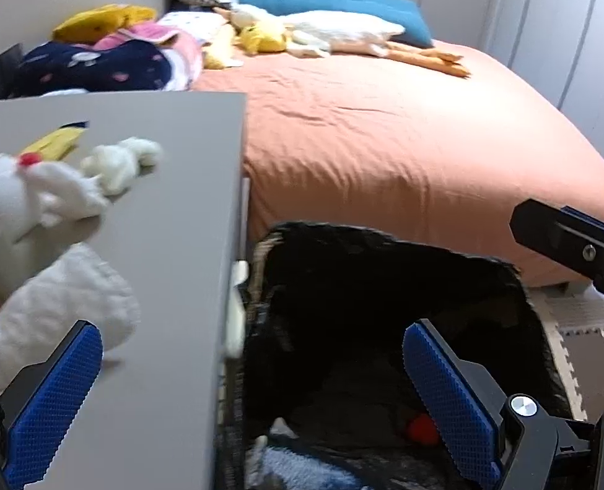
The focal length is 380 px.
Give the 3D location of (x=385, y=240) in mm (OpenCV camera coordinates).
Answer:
(90, -4, 408)

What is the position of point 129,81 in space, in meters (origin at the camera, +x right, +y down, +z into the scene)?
(-0.280, -0.271, 0.544)

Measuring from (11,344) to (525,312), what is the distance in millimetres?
472

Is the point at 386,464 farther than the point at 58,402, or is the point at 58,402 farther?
the point at 386,464

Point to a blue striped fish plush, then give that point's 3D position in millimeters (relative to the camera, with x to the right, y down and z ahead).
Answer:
(312,485), at (20, 274, 374)

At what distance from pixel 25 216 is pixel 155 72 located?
0.487m

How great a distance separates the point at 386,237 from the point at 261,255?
13.7 cm

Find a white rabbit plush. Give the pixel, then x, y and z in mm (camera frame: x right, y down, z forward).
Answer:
(5,200), at (-191, -27, 193)

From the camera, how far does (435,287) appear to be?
0.445 meters

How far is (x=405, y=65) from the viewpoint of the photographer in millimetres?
1505

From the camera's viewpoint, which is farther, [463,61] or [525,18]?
[525,18]

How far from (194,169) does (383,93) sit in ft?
3.575

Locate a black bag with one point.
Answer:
[383, 256]

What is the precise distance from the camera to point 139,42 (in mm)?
600

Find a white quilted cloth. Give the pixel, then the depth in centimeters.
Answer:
(30, 324), 16.4 centimeters

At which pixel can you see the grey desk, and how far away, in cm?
(160, 423), 18.3 cm

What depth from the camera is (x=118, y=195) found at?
308mm

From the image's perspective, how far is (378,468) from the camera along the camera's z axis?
0.426 m

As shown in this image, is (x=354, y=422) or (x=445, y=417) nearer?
(x=445, y=417)

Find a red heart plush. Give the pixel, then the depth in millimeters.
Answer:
(420, 427), 460 millimeters

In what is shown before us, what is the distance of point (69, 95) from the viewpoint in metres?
0.442

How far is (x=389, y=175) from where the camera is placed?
3.105 feet

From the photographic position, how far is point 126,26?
0.712 meters
